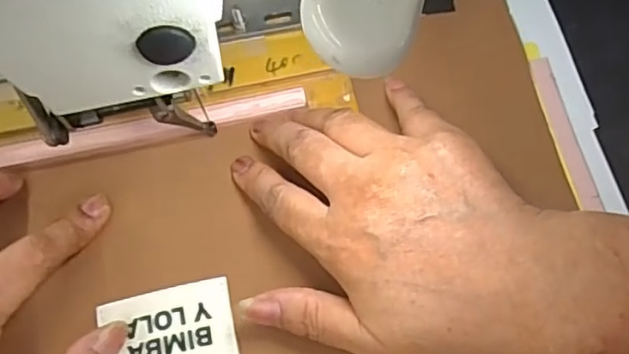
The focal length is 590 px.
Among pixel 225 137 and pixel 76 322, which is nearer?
pixel 76 322

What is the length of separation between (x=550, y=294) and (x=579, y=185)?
10.7cm

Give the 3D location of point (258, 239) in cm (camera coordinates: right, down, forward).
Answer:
(-2.6, 3.0, 28.9)

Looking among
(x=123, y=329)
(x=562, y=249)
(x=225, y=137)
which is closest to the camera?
(x=562, y=249)

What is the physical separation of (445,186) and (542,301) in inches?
2.31

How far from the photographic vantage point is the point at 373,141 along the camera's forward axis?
0.828 feet

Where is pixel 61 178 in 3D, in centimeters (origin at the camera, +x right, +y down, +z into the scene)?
(-12.3, 0.1, 30.8)

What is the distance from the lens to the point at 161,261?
292 mm

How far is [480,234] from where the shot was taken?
0.218 meters

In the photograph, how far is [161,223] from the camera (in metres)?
0.299

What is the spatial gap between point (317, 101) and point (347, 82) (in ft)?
0.066

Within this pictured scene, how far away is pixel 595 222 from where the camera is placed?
0.686ft

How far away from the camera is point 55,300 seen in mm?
283

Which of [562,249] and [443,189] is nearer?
[562,249]

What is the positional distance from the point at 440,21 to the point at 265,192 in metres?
0.152

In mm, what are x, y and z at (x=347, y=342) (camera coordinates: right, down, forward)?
(14, 69, 241)

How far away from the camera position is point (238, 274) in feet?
0.928

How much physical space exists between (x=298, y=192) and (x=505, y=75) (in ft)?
0.469

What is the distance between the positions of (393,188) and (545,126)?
119mm

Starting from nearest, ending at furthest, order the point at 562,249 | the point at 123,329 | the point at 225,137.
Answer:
the point at 562,249 → the point at 123,329 → the point at 225,137

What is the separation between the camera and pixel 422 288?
22.2 centimetres

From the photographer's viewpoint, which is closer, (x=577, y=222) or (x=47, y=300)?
(x=577, y=222)

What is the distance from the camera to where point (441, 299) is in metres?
0.218
